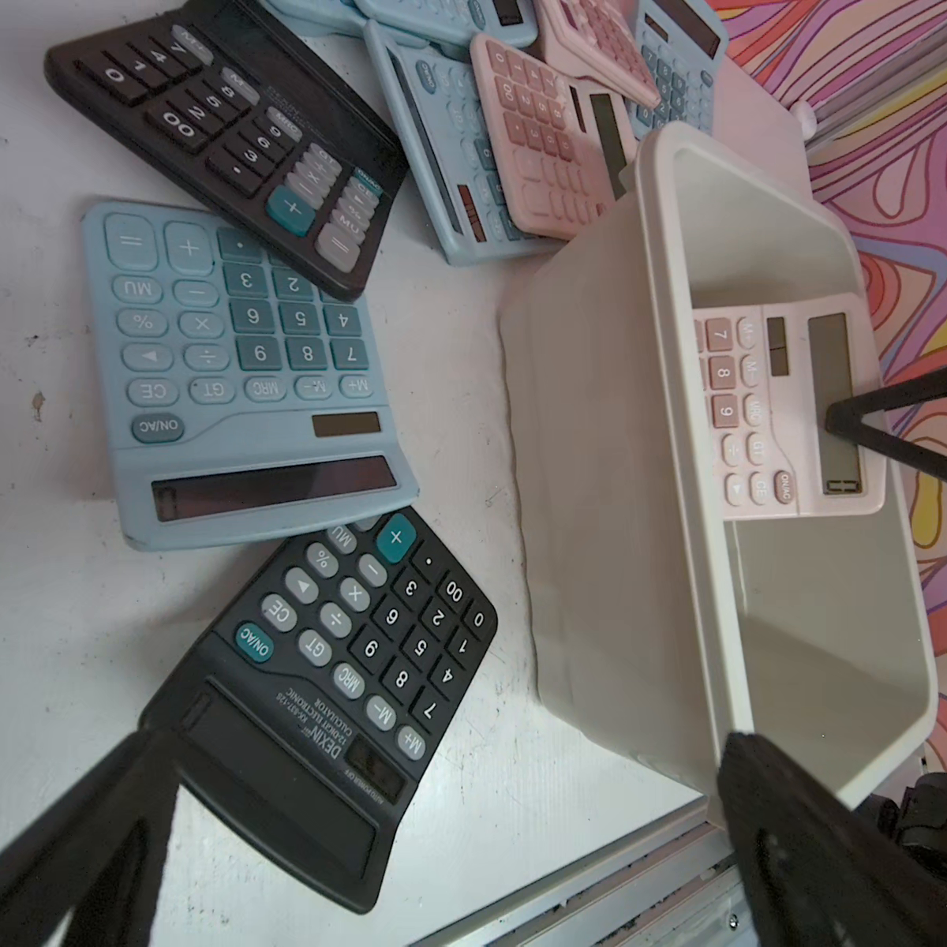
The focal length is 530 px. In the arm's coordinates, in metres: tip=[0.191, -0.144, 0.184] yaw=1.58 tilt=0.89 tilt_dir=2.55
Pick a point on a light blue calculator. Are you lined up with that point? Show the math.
Light blue calculator: pixel (248, 419)
Where the gripper would land if lowered straight down: (262, 672)
Error right in the picture: about -0.014 m
Error up in the picture: about 0.097 m
Picture right, in the arm's axes = (cos(yaw), sin(yaw)) = (cos(1.58), sin(1.58)) = (-0.009, 1.000)
Picture up, in the arm's axes = (-sin(yaw), cos(yaw)) = (-1.000, -0.009)
Move = error right * picture right + error up * picture up = -0.014 * (-0.009, 1.000) + 0.097 * (-1.000, -0.009) = (-0.097, -0.015) m
Target = tip + move = (0.191, -0.144) + (-0.097, -0.015) = (0.094, -0.159) m
Distance to move = sqrt((-0.097)^2 + (-0.015)^2) = 0.098 m
Lined up (within 0.02 m)? 0.098 >= 0.02, so no
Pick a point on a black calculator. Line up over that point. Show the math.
Black calculator: pixel (201, 84)
Where the gripper would land if lowered straight down: (262, 672)
Error right in the picture: about -0.049 m
Error up in the picture: about 0.215 m
Picture right, in the arm's axes = (cos(yaw), sin(yaw)) = (cos(1.58), sin(1.58)) = (-0.009, 1.000)
Picture up, in the arm's axes = (-sin(yaw), cos(yaw)) = (-1.000, -0.009)
Move = error right * picture right + error up * picture up = -0.049 * (-0.009, 1.000) + 0.215 * (-1.000, -0.009) = (-0.215, -0.051) m
Target = tip + move = (0.191, -0.144) + (-0.215, -0.051) = (-0.024, -0.195) m
Distance to move = sqrt((-0.215)^2 + (-0.051)^2) = 0.221 m
Lined up before the move (within 0.02 m)? 0.221 >= 0.02, so no
